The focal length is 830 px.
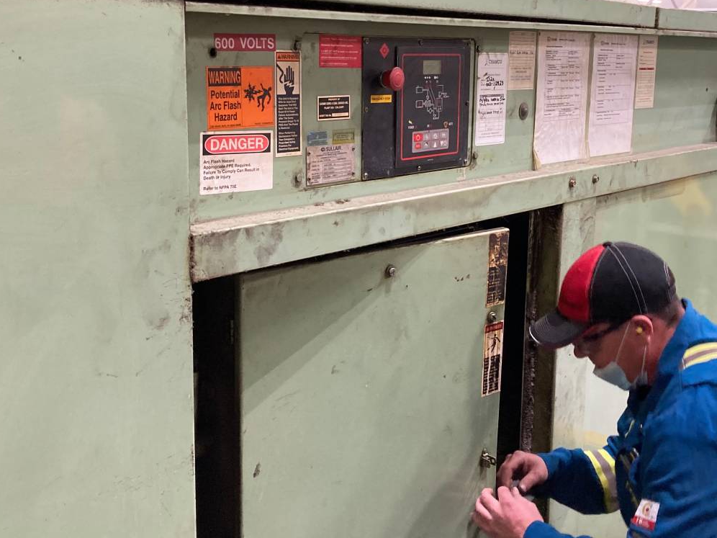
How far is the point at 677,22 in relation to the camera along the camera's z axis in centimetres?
190

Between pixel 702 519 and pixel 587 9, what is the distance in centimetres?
95

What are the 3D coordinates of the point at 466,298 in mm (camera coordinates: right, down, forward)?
(194, 53, 1501)

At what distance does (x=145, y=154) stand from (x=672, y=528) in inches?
36.4

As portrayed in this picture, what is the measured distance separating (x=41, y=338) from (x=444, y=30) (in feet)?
2.71

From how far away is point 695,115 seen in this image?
7.07 feet

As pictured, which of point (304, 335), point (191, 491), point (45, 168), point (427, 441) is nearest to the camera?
point (45, 168)

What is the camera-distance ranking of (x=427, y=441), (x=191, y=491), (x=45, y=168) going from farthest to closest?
1. (x=427, y=441)
2. (x=191, y=491)
3. (x=45, y=168)

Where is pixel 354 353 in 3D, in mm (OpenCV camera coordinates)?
(-6, 132, 1305)

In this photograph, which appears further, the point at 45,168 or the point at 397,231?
the point at 397,231

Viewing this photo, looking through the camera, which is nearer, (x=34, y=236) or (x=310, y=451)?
(x=34, y=236)

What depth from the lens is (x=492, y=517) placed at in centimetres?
153

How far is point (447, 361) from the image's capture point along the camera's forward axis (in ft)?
4.88

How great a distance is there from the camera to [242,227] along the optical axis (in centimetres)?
104

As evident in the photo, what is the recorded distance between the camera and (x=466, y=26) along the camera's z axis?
4.56 feet

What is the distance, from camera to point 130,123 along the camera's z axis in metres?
0.88

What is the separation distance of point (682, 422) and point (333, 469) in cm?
54

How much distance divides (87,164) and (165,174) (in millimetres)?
95

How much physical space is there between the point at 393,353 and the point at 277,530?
330 mm

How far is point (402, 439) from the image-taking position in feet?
4.68

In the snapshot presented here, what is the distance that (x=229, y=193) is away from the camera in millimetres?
1073

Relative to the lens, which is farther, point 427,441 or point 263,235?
point 427,441

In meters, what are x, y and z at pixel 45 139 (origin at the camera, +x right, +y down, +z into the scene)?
(-0.31, -0.13, 0.82)
